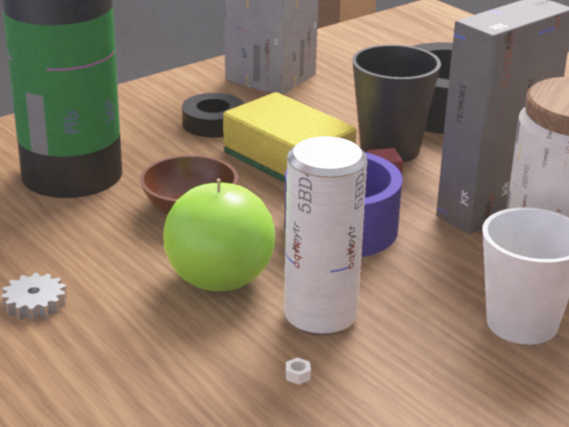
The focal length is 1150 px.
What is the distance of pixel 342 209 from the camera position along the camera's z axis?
760mm

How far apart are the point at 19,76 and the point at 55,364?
26.9 centimetres

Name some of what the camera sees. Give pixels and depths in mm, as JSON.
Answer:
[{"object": "gear", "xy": [34, 297], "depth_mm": 830}, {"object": "cup", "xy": [526, 282], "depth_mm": 775}, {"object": "can", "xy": [324, 234], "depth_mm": 767}]

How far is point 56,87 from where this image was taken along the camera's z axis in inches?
36.41

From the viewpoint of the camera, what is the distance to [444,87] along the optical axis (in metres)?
1.073

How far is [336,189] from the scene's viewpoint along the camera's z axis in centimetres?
75.1

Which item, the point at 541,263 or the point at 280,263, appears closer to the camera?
the point at 541,263

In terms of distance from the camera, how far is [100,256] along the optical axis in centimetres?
89.8

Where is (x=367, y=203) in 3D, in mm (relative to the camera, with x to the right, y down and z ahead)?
(64, -8, 882)

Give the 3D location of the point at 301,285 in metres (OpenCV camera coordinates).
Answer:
(0.012, 0.049, 0.793)

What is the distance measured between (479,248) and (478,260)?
0.017 metres

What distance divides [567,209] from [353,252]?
0.169m

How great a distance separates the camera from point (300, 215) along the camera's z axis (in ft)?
2.516

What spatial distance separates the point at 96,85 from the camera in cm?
93.9

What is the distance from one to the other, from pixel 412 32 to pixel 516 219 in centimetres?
54.3

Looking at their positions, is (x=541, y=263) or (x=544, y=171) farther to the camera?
(x=544, y=171)

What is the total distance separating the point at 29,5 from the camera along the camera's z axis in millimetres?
893
